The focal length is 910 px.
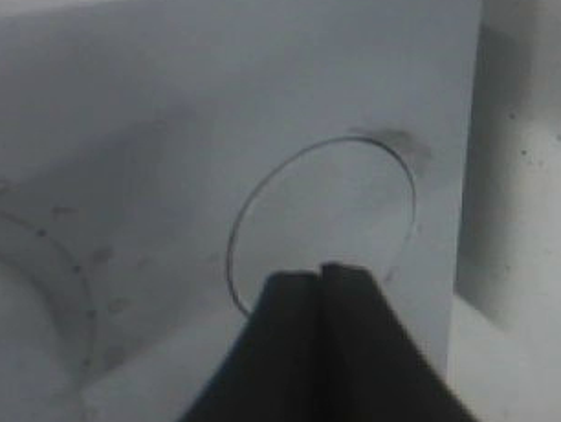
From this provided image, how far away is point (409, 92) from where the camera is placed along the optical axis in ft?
0.474

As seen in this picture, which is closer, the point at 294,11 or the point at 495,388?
the point at 294,11

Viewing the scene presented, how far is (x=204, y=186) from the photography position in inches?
5.28

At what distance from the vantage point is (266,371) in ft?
0.301

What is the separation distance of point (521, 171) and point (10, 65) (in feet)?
0.324

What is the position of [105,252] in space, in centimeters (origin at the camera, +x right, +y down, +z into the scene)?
(-2.5, 0.6, 13.1)

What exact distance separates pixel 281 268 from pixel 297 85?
3.1cm

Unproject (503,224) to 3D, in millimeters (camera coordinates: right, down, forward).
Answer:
(44, 3, 180)

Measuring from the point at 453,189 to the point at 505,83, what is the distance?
0.99 inches

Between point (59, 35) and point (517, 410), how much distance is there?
12.6cm

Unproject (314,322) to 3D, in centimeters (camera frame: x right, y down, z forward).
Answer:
(0.4, 1.2, 10.2)

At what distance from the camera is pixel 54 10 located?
0.371ft

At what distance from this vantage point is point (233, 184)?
13.6 cm

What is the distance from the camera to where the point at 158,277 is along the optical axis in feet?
0.453

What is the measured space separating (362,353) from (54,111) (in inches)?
2.04

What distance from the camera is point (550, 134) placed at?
161mm

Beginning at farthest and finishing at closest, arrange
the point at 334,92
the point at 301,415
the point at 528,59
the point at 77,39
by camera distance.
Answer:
the point at 528,59 → the point at 334,92 → the point at 77,39 → the point at 301,415

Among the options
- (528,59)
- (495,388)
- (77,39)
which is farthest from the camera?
(495,388)

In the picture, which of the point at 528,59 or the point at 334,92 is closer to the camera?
the point at 334,92

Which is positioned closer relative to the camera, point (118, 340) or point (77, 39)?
point (77, 39)

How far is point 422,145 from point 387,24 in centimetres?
2.4

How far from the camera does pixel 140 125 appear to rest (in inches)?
4.92

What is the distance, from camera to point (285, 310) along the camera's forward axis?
0.342 ft
